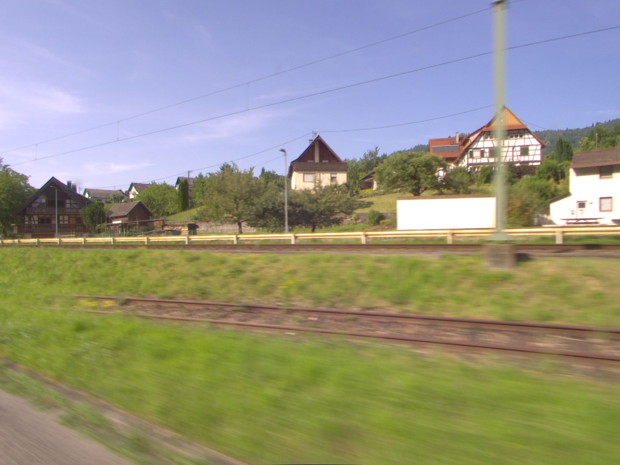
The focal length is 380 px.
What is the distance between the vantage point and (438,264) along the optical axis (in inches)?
355

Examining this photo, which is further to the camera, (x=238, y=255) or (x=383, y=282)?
(x=238, y=255)

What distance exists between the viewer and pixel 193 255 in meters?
12.3

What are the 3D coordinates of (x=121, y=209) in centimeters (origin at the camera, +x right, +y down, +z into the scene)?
(-2867, -335, 5830)

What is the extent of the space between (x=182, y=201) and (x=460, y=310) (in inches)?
2737

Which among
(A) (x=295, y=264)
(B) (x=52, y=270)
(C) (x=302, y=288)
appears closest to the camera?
(C) (x=302, y=288)

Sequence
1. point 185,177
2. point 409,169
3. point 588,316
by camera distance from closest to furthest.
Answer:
point 588,316, point 409,169, point 185,177

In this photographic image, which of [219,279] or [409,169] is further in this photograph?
[409,169]

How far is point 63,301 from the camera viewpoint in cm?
900

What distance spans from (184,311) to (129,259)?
6111 mm

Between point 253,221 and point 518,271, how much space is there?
85.4 feet

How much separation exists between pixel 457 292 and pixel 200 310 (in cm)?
543

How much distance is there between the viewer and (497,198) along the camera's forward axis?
8827mm

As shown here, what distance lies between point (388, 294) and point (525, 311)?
2550 millimetres

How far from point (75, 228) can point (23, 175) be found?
64.7 ft

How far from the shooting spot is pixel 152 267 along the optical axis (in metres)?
12.1

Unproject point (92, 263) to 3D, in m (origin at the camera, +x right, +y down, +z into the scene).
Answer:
(-7.52, 1.03, 13.20)

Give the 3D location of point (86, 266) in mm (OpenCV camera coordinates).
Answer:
(-7330, 1087, 12493)

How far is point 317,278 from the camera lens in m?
9.21

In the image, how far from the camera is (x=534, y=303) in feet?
23.4

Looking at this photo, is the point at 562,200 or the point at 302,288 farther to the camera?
the point at 562,200

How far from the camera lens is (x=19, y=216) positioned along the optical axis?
65.0 m

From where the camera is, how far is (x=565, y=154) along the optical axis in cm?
7007
